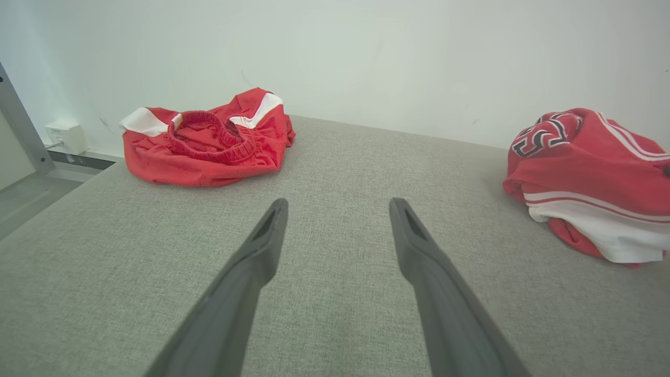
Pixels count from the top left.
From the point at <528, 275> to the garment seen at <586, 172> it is 0.12 m.
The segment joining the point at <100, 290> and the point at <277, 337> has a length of 0.14 m.
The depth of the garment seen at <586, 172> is 0.23 m.
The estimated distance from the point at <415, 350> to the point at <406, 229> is 0.13 m.
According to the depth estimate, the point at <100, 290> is 0.18 m from the camera.
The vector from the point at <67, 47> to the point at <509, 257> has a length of 1.08 m.
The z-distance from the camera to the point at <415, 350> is 0.17 m.
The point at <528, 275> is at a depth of 0.22 m.
